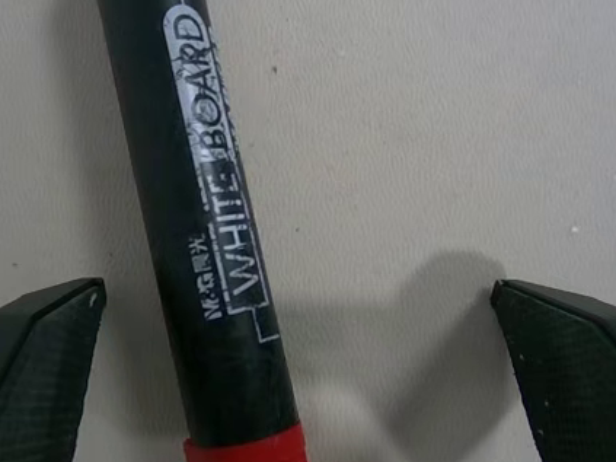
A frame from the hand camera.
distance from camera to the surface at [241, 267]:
88 millimeters.
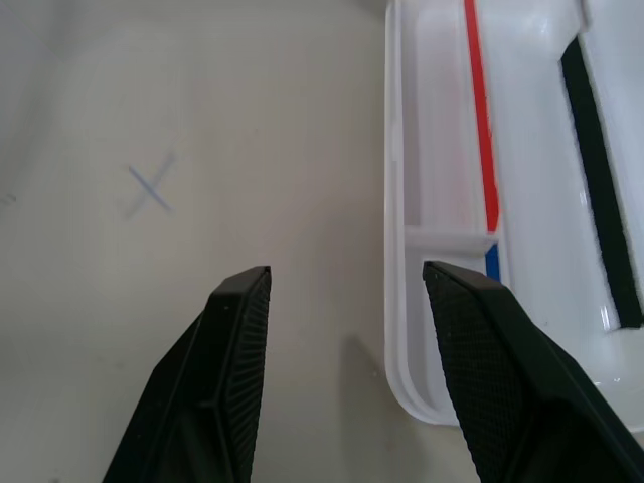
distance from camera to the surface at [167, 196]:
162 millimeters.
